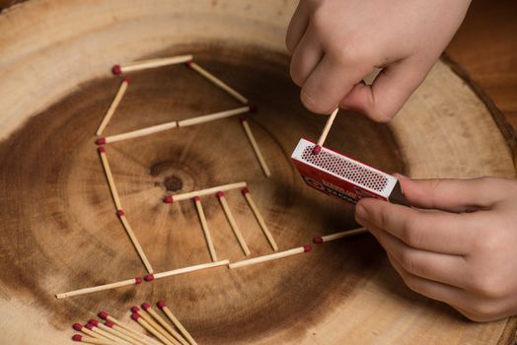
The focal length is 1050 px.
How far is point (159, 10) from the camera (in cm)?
63.4
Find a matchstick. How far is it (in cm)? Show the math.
Position in the image: (185, 270)
Endpoints: (145, 278), (229, 261)
Span in pixels = sqrt((229 - 145)^2 + (278 - 261)^2) = 86 px
True span: about 4.3 cm
Distance from the camera = focal length * true span / span in pixels = 1050 * 4.3 / 86 = 52.5 cm
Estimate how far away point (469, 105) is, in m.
0.596
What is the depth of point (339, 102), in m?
0.544
